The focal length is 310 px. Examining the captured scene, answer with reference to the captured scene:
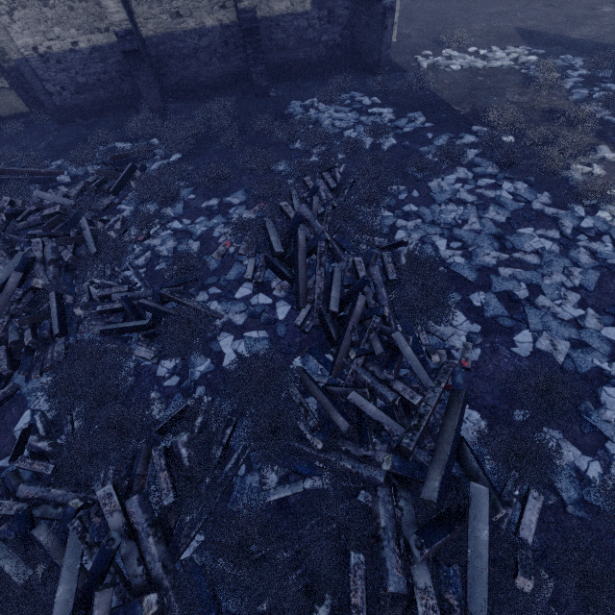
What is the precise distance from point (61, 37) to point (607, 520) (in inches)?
756

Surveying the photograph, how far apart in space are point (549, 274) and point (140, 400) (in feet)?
27.9

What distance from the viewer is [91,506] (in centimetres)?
464

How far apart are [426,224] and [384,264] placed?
194 cm

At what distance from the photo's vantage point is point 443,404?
5.11 m

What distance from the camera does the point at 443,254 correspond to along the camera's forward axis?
6.98m

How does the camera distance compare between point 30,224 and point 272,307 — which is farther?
point 30,224

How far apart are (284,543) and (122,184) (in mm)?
10287

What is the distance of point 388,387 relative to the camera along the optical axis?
5.34 meters

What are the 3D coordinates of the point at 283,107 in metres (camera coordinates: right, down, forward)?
(-0.93, -7.94, 12.19)

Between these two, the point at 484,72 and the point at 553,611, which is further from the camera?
the point at 484,72

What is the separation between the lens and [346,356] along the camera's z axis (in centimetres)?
563

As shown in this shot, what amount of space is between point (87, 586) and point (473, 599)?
15.5ft

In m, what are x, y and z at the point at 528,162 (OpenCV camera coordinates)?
(5.95, -3.90, 8.30)

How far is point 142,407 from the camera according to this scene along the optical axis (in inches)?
215

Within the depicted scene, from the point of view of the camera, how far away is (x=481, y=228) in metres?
7.34

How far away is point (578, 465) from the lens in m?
4.46

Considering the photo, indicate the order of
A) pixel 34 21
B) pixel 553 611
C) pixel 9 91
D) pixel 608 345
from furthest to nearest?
pixel 9 91
pixel 34 21
pixel 608 345
pixel 553 611

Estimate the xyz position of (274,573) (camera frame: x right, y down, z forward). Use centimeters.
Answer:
(-42, 338, 391)

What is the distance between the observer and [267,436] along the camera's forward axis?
497cm

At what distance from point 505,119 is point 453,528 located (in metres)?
11.3

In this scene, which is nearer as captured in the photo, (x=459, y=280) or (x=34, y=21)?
(x=459, y=280)

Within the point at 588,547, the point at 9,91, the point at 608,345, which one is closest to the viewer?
the point at 588,547
